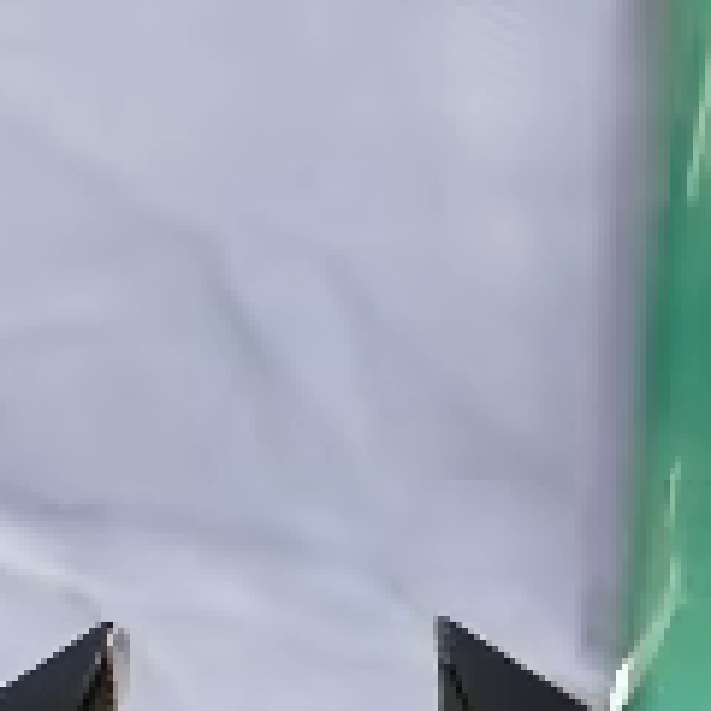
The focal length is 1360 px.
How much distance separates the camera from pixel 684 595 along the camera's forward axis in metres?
0.25

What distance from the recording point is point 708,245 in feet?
0.77

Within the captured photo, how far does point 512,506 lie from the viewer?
0.829ft

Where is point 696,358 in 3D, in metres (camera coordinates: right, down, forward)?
(0.057, 0.001, 0.239)

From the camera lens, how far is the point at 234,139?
0.24m

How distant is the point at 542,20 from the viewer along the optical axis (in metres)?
0.23

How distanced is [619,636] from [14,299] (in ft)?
0.43

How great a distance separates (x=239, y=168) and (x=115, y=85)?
2.7cm

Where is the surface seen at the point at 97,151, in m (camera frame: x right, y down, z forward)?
(-0.047, -0.037, 0.246)

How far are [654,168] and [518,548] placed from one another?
0.07 m

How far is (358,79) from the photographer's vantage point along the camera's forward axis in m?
0.24

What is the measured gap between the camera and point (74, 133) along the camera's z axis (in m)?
0.25

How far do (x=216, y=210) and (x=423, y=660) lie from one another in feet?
0.32

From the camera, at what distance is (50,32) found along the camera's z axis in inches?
9.50

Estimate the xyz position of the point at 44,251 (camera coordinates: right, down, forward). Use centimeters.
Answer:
(-5.8, -2.0, 25.2)

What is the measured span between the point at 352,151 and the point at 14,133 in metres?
0.06

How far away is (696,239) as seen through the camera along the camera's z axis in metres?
0.23

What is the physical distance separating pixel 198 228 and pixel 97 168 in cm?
2.1
